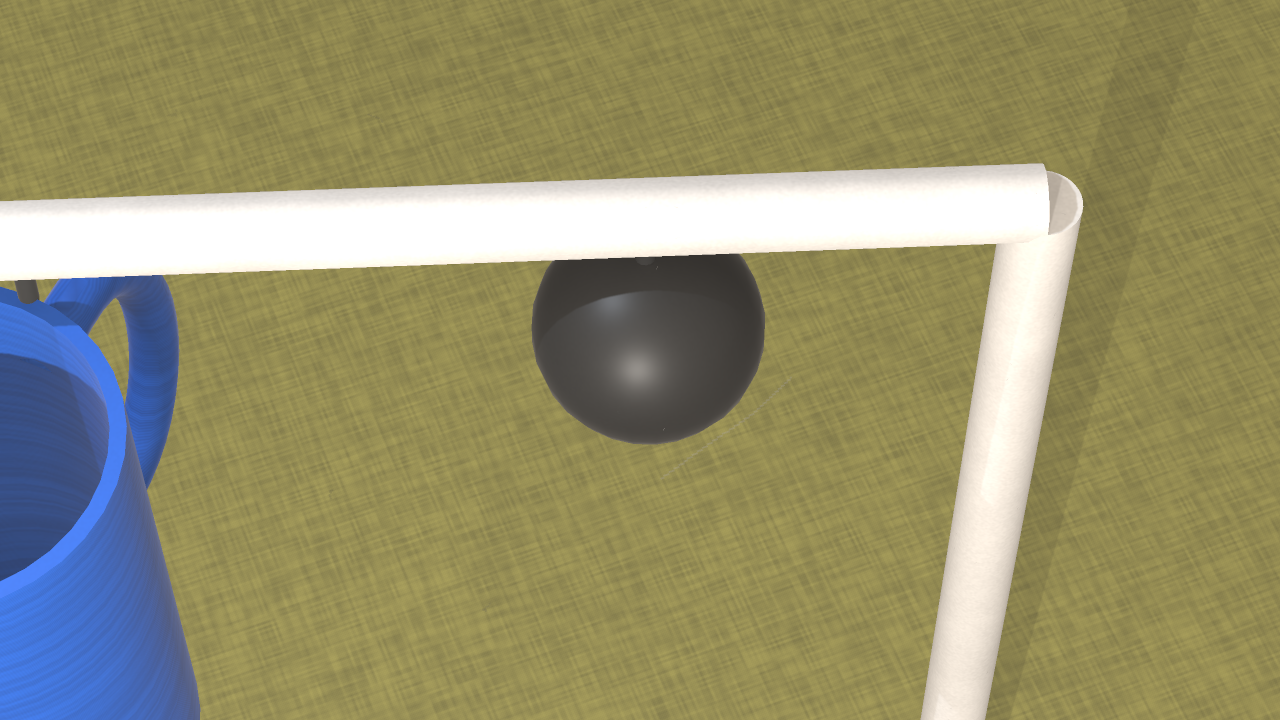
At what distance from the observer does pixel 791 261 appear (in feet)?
3.59

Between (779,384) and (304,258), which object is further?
(779,384)

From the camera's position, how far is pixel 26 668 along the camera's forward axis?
2.078 ft

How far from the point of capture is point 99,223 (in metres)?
0.62

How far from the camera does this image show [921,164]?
43.88 inches

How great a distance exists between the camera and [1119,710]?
1.01 metres

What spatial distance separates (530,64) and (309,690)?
0.23 m

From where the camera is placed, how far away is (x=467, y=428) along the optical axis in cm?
106.0

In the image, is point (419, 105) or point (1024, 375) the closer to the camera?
point (1024, 375)

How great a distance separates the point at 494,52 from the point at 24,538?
1.460 ft

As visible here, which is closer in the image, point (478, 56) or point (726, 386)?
point (726, 386)

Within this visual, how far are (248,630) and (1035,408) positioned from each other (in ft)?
1.30

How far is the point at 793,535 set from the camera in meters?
1.04

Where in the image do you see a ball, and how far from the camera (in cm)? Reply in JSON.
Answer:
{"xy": [649, 342], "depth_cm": 63.7}

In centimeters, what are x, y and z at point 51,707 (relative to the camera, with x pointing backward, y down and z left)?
(-64.9, 6.3, 10.6)

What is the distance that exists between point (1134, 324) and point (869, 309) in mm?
80

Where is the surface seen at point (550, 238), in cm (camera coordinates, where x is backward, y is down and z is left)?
(-62.4, -2.1, 1.6)

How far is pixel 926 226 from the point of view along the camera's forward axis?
626 mm
